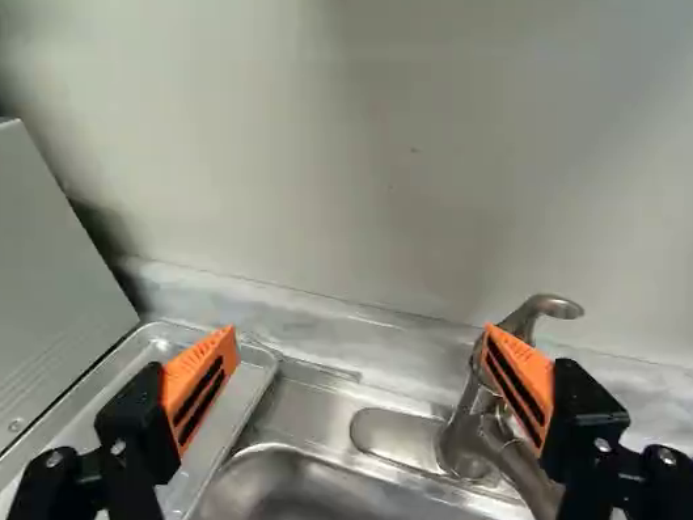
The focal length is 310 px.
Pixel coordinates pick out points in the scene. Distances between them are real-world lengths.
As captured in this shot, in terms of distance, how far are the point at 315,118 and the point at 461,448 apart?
34.3 centimetres

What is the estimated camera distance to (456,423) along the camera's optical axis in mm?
301

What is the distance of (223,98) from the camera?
12.02 inches

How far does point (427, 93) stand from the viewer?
0.248 meters

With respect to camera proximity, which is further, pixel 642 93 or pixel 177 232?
pixel 177 232

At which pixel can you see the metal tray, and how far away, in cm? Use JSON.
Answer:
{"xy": [212, 447], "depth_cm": 36.2}

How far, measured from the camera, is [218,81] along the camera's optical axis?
29.7 centimetres

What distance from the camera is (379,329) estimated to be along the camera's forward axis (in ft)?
1.298

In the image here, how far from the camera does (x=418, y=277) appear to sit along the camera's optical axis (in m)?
0.356

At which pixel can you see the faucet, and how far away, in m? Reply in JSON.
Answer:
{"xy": [474, 411], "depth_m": 0.265}

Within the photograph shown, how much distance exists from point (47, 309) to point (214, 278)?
0.181 m

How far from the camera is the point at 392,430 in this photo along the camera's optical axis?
0.366m

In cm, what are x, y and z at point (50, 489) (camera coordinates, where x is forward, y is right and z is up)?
(9.3, -8.9, -6.9)

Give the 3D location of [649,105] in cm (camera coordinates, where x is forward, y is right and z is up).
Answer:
(20.7, 21.2, 10.9)

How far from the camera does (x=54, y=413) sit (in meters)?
0.379

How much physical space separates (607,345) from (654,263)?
11.1cm

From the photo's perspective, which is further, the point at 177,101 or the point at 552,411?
the point at 177,101

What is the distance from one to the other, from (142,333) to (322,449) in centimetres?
32.4

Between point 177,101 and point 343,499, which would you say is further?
point 343,499
